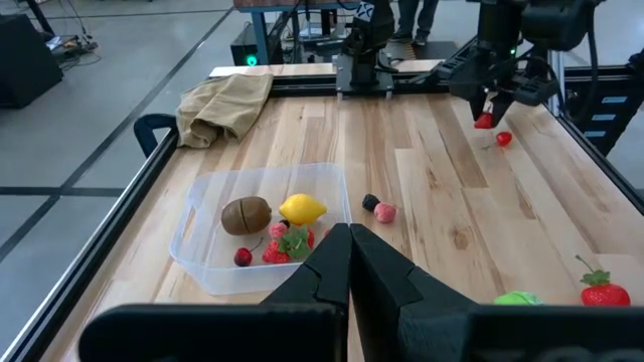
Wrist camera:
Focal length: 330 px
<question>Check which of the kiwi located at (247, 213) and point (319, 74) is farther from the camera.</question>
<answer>Point (319, 74).</answer>
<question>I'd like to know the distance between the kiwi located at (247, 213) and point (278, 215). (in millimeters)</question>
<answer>~51 mm.</answer>
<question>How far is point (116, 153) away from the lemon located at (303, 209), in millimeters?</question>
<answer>~2165 mm.</answer>
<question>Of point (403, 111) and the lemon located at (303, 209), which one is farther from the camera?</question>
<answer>Point (403, 111).</answer>
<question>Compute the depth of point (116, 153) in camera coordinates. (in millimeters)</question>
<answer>~2115 mm.</answer>
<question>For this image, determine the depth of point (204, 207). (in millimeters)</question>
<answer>~476 mm.</answer>
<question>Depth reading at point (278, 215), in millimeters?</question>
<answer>~462 mm.</answer>
